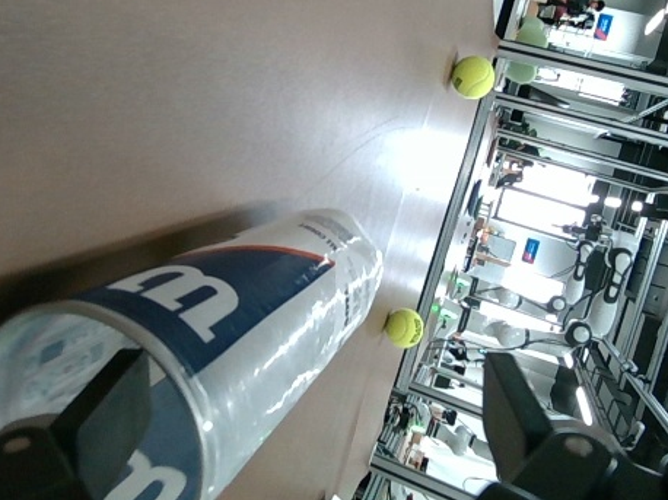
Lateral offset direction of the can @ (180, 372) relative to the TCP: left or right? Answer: Left for the can @ (180, 372).
